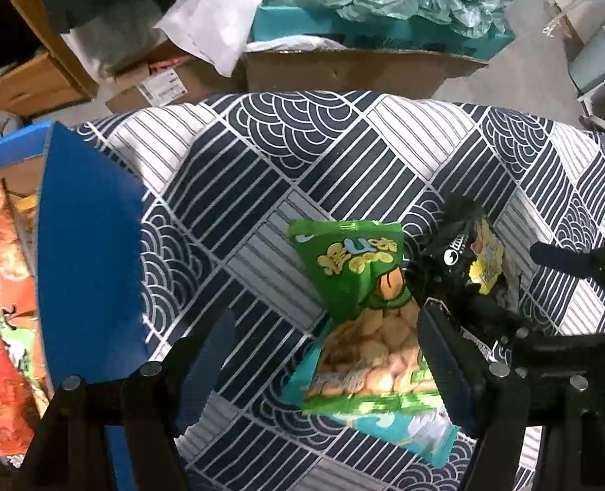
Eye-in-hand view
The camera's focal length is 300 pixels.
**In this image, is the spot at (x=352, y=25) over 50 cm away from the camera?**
no

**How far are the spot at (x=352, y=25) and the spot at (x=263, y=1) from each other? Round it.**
10 cm

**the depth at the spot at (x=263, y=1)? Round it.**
22 cm

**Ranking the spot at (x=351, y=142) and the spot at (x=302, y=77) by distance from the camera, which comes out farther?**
the spot at (x=302, y=77)

